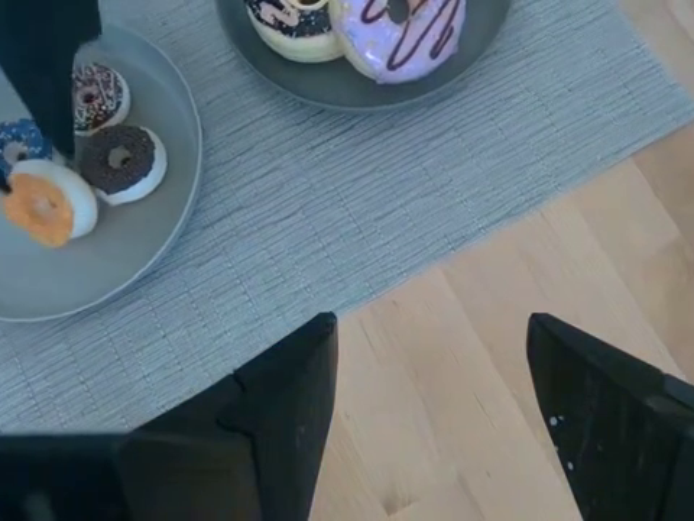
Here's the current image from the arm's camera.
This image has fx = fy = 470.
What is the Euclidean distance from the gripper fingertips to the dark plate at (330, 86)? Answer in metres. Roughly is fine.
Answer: 0.24 metres.
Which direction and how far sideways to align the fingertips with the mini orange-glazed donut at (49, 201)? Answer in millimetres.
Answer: Left by 212 millimetres.
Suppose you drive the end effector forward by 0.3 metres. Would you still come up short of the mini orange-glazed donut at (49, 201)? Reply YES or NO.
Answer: NO.
